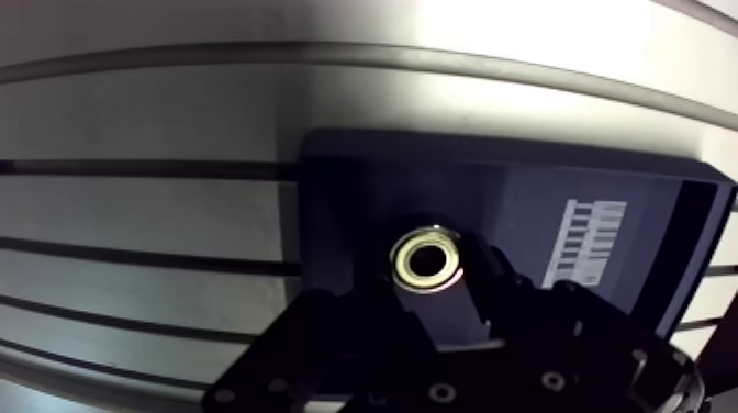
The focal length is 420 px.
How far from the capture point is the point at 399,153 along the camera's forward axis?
146 mm

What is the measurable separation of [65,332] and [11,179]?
0.111 m

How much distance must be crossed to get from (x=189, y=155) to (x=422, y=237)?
0.341ft

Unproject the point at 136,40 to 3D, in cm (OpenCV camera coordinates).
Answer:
(-8.8, -6.9, 14.5)

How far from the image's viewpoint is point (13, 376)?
0.242m

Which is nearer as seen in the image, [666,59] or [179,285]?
[666,59]

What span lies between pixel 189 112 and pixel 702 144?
0.827ft

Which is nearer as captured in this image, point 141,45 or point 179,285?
point 141,45

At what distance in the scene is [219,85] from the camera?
6.14 inches

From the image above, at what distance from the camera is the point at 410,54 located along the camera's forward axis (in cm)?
15.6

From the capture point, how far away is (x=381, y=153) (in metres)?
0.145

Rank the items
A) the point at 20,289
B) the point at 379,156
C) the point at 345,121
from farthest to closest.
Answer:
1. the point at 20,289
2. the point at 345,121
3. the point at 379,156

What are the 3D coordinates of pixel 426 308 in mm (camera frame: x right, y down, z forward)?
(36, 48, 202)

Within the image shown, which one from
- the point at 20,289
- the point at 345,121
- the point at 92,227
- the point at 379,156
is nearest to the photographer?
the point at 379,156

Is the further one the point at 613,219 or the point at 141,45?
the point at 613,219

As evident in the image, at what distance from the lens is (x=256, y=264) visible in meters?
0.202

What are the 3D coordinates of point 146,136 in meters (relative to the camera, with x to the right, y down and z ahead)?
(-0.089, -0.032, 0.165)

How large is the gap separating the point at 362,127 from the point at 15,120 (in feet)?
0.569

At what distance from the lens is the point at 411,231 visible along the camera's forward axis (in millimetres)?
173

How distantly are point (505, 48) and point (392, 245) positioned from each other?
93 mm

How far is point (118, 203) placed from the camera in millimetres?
181

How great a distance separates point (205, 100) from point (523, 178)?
5.33 inches

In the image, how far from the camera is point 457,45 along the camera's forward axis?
149 mm
